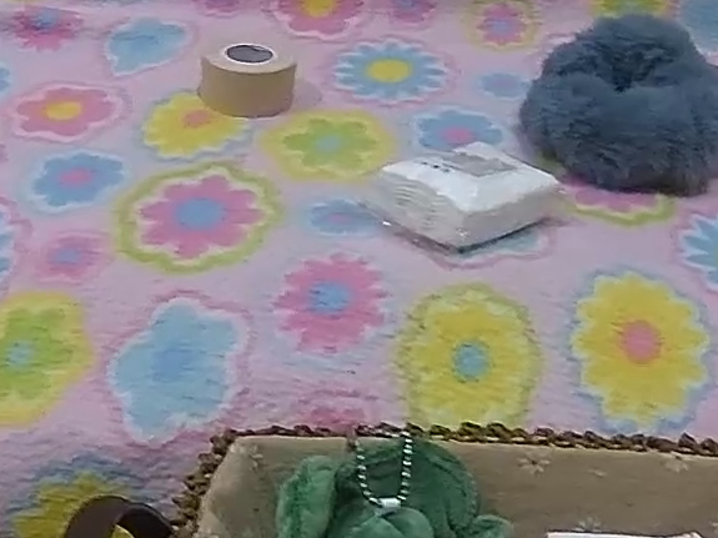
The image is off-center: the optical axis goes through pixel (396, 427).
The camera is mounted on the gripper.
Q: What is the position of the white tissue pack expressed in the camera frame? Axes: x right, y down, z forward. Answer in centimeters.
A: (2.8, -7.7, 34.9)
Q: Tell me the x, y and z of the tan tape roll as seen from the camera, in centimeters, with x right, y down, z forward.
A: (-7.2, -15.6, 42.8)
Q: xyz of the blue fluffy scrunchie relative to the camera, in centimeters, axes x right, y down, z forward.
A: (10.7, -13.4, 40.0)
